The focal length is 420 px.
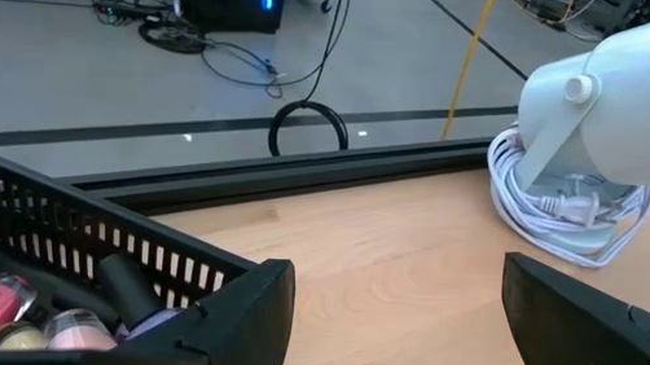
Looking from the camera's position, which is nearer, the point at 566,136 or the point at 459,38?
the point at 566,136

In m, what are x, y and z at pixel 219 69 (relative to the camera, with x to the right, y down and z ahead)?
(-0.464, -0.502, 1.914)

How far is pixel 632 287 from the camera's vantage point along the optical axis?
288 millimetres

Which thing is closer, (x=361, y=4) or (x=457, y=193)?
(x=457, y=193)

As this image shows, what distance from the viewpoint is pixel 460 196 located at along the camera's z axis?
319mm

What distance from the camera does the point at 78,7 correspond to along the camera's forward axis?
204.2 centimetres

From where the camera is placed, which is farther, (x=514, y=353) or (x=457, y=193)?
(x=457, y=193)

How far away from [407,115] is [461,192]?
1.70 meters

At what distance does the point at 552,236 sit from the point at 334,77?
1.89 m

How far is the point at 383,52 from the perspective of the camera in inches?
95.07

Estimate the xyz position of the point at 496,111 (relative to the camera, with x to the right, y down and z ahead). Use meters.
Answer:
(0.919, -0.378, 2.184)

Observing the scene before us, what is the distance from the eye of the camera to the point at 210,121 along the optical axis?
1636mm

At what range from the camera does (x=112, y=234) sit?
0.606 ft

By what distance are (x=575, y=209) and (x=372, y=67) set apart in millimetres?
2068

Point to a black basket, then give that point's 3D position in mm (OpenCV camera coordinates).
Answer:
(64, 236), at (-115, 24, 193)

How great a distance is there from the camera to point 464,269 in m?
0.27

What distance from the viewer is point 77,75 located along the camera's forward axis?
5.491 feet

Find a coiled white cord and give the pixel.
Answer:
[534,215]

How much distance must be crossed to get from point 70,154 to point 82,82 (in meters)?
0.41
